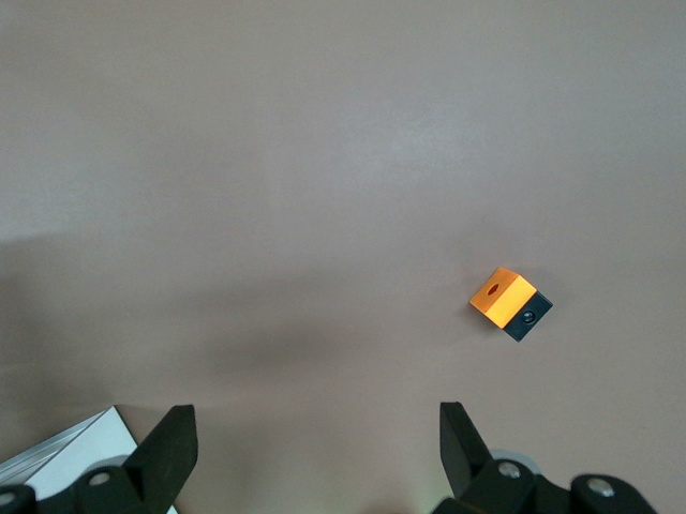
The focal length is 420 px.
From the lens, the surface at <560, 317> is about 64 centimetres away.
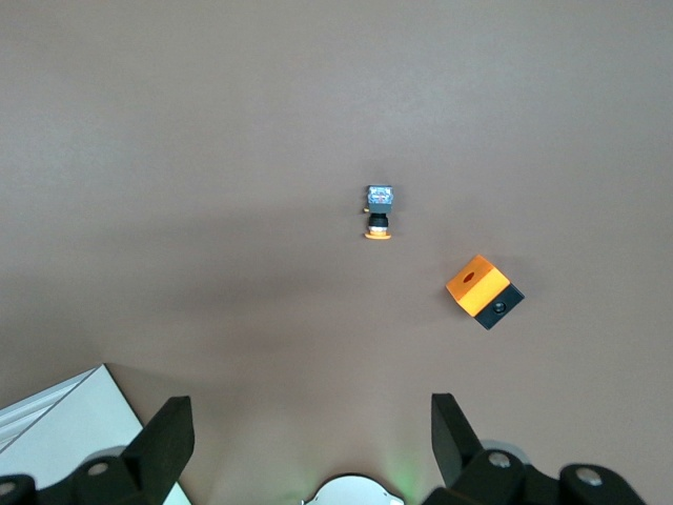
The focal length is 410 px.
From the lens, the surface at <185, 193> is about 61 centimetres away.
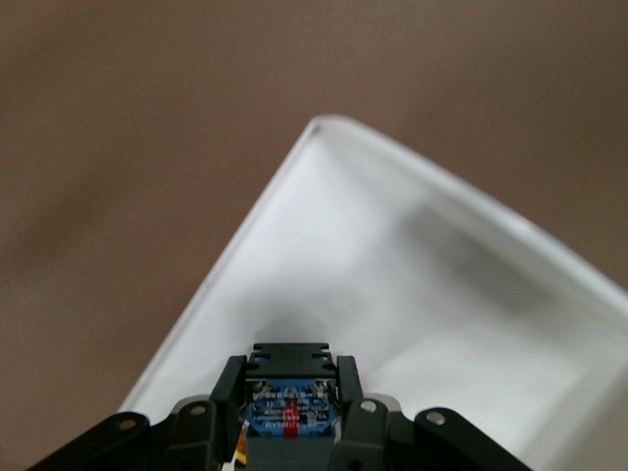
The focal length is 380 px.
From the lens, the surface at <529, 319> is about 18 centimetres away.
